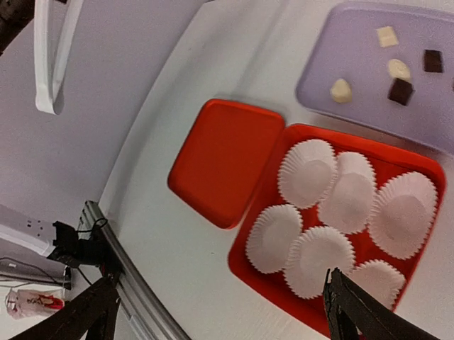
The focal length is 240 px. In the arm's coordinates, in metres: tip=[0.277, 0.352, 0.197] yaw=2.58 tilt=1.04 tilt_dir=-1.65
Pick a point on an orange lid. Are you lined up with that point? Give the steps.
Orange lid: pixel (215, 173)
Going straight down, the gripper lands at: (329, 272)
Offset right in the picture ≈ -0.165 m
Offset up in the picture ≈ 0.163 m
Picture right, in the arm's axes = (cos(yaw), sin(yaw)) = (cos(2.58), sin(2.58)) = (-0.846, 0.533)
Picture up, in the arm's axes = (-sin(yaw), cos(yaw)) = (-0.533, -0.846)
Move = offset right × picture right + offset up × picture up = -0.165 × (-0.846, 0.533) + 0.163 × (-0.533, -0.846) = (0.053, -0.226) m
Target = tip + move = (0.277, 0.352) + (0.053, -0.226) = (0.330, 0.126) m
Length of the move = √(0.053² + (-0.226)²) = 0.232 m
Lined up (within 0.02 m)? 0.232 ≥ 0.02, so no
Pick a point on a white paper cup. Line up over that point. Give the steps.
White paper cup: pixel (278, 226)
Going straight down, the gripper lands at: (329, 272)
Offset right in the picture ≈ -0.055 m
Offset up in the picture ≈ 0.061 m
Picture right, in the arm's axes = (cos(yaw), sin(yaw)) = (cos(2.58), sin(2.58)) = (-0.846, 0.533)
Picture up, in the arm's axes = (-sin(yaw), cos(yaw)) = (-0.533, -0.846)
Move = offset right × picture right + offset up × picture up = -0.055 × (-0.846, 0.533) + 0.061 × (-0.533, -0.846) = (0.014, -0.081) m
Target = tip + move = (0.277, 0.352) + (0.014, -0.081) = (0.291, 0.271) m
Length of the move = √(0.014² + (-0.081)²) = 0.082 m
Already lined up (within 0.02 m)? 0.082 ≥ 0.02, so no
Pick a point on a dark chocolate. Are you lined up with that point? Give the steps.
Dark chocolate: pixel (401, 91)
Going straight down, the gripper lands at: (329, 272)
Offset right in the picture ≈ 0.130 m
Offset up in the picture ≈ 0.181 m
Picture right, in the arm's axes = (cos(yaw), sin(yaw)) = (cos(2.58), sin(2.58)) = (-0.846, 0.533)
Picture up, in the arm's axes = (-sin(yaw), cos(yaw)) = (-0.533, -0.846)
Move = offset right × picture right + offset up × picture up = 0.130 × (-0.846, 0.533) + 0.181 × (-0.533, -0.846) = (-0.206, -0.084) m
Target = tip + move = (0.277, 0.352) + (-0.206, -0.084) = (0.071, 0.268) m
Length of the move = √((-0.206)² + (-0.084)²) = 0.222 m
Lined up (within 0.02 m)? 0.222 ≥ 0.02, so no
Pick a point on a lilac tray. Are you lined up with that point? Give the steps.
Lilac tray: pixel (347, 52)
Going straight down, the gripper lands at: (329, 272)
Offset right in the picture ≈ 0.090 m
Offset up in the picture ≈ 0.282 m
Picture right, in the arm's axes = (cos(yaw), sin(yaw)) = (cos(2.58), sin(2.58)) = (-0.846, 0.533)
Picture up, in the arm's axes = (-sin(yaw), cos(yaw)) = (-0.533, -0.846)
Move = offset right × picture right + offset up × picture up = 0.090 × (-0.846, 0.533) + 0.282 × (-0.533, -0.846) = (-0.226, -0.191) m
Target = tip + move = (0.277, 0.352) + (-0.226, -0.191) = (0.051, 0.161) m
Length of the move = √((-0.226)² + (-0.191)²) = 0.296 m
Lined up (within 0.02 m)? 0.296 ≥ 0.02, so no
